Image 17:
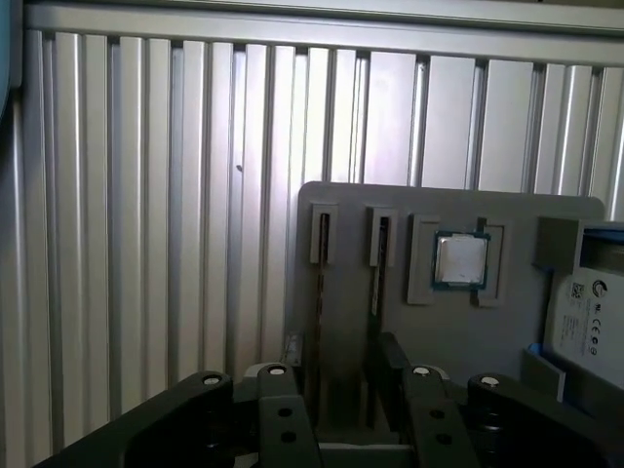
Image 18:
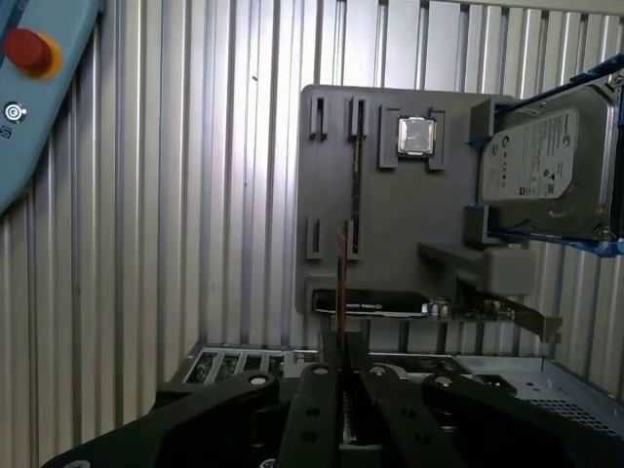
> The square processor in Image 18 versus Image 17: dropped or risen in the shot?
risen
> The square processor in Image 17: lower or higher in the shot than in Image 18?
lower
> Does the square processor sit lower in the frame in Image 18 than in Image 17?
no
